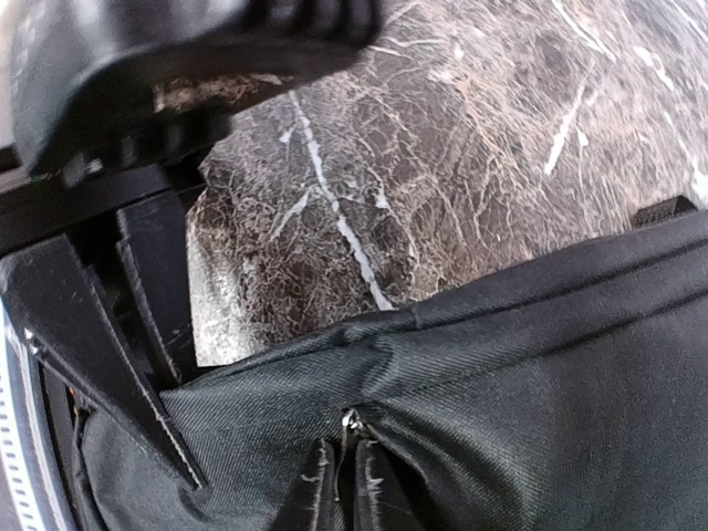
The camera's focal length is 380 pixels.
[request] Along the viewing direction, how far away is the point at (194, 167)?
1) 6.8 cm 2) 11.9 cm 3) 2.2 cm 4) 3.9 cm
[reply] 2)
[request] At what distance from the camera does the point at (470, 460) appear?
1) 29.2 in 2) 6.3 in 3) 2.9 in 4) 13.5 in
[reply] 3)
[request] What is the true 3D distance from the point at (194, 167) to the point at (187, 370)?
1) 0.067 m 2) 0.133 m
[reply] 1)
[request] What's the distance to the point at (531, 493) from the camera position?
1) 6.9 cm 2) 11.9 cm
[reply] 1)
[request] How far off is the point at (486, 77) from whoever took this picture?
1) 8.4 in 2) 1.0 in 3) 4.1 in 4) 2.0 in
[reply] 1)
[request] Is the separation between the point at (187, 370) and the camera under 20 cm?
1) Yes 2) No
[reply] 1)
